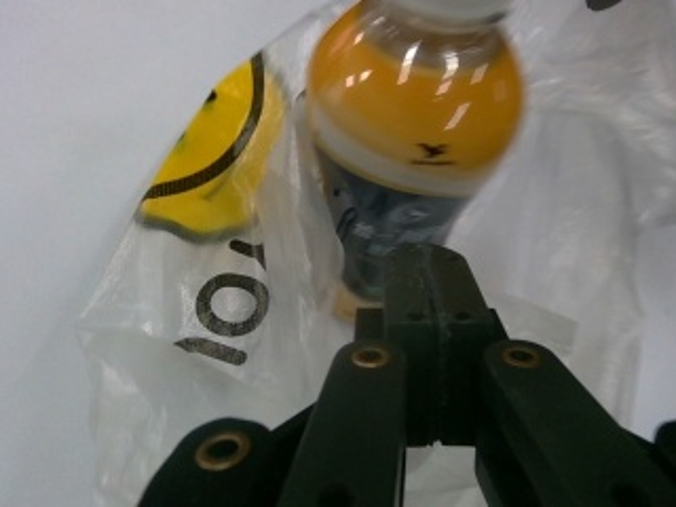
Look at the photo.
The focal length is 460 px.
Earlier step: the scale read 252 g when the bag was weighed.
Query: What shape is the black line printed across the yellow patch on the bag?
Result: It's a curved arc, like a smile.
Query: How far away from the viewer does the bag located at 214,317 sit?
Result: 206 mm.
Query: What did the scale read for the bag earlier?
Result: 252 g
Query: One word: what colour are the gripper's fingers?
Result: Black
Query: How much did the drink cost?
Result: I can't tell the price from this photo.
